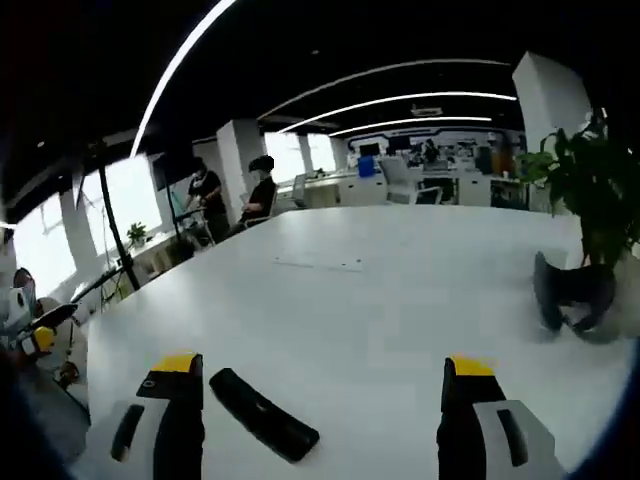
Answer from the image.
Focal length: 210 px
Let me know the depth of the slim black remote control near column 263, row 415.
around 0.154 m
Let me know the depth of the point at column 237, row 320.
around 0.328 m
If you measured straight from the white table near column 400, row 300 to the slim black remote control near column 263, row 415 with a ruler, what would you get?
around 0.242 m
